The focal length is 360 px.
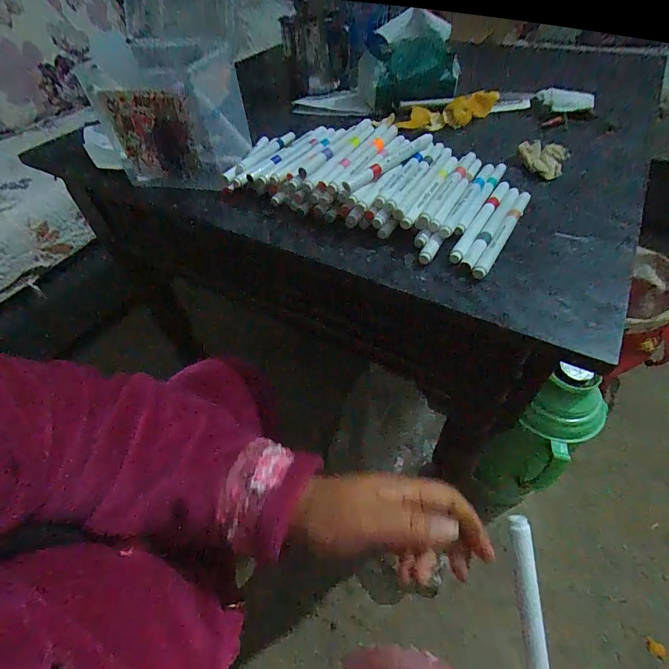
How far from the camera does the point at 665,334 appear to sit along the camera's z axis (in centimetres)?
71.3

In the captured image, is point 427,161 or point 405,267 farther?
point 427,161

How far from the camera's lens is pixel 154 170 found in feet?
1.387

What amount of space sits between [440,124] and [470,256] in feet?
1.014

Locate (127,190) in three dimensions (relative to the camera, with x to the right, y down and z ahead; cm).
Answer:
(-28.0, -19.5, 48.4)

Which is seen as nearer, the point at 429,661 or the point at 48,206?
the point at 429,661

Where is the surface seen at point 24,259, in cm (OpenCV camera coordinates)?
(-71.1, -17.3, 82.2)

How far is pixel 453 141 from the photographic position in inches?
21.08

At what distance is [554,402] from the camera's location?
0.514 metres

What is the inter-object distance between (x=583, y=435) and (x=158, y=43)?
798mm

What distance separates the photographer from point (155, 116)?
376 millimetres

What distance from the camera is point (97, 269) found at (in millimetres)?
874

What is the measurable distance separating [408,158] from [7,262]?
91.2 cm

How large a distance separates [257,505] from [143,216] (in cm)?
43.0

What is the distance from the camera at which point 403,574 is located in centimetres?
26.8

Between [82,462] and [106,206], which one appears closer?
[82,462]

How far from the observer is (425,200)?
34.4 centimetres

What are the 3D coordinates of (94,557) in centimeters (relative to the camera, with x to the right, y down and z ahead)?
(-17.2, 15.9, 25.7)

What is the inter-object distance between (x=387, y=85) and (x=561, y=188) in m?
0.321

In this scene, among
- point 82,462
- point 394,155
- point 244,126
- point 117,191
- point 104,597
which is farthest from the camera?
point 117,191

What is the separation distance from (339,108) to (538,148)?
1.104 ft

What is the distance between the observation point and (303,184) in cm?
35.5

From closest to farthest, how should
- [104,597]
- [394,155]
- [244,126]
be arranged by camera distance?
[104,597] < [394,155] < [244,126]
